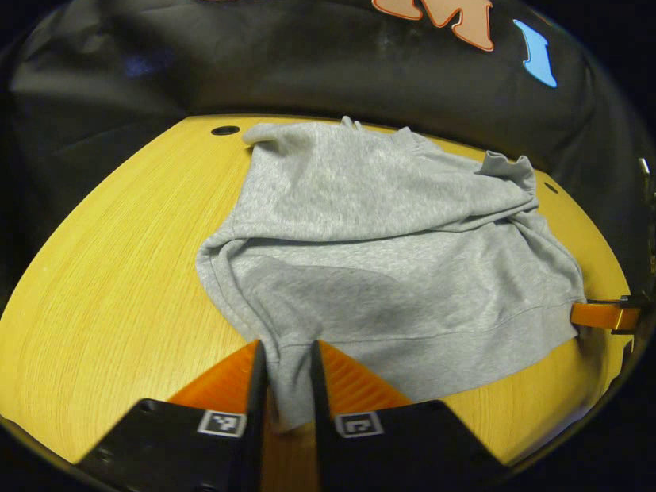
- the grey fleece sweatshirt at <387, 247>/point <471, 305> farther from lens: the grey fleece sweatshirt at <387, 247>
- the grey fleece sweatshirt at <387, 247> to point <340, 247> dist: 41 millimeters
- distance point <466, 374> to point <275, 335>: 136 millimeters
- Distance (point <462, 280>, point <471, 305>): 27 millimeters
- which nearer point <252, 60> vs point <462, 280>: point <462, 280>
